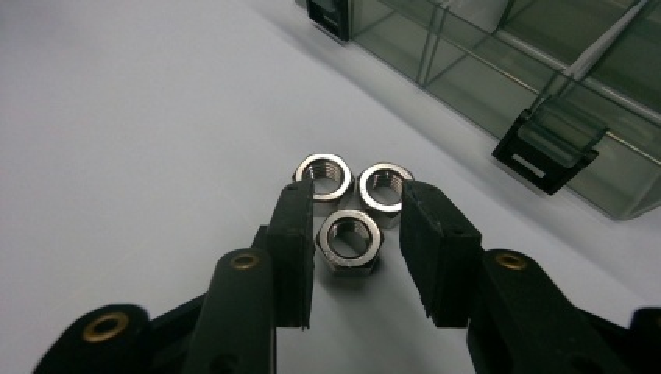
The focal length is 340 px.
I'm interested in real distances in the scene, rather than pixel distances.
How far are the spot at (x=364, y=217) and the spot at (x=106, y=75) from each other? 15.6 cm
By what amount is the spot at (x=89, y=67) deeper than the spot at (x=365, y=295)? 5.7 cm
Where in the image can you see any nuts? (x=349, y=237)
